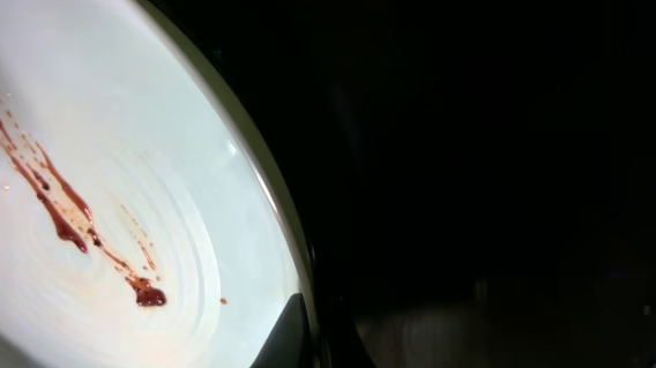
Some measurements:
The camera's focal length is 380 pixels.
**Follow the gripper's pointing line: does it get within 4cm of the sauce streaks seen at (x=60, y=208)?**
No

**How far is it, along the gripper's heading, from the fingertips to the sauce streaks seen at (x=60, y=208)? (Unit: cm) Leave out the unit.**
2.9

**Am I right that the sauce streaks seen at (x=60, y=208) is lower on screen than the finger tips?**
No

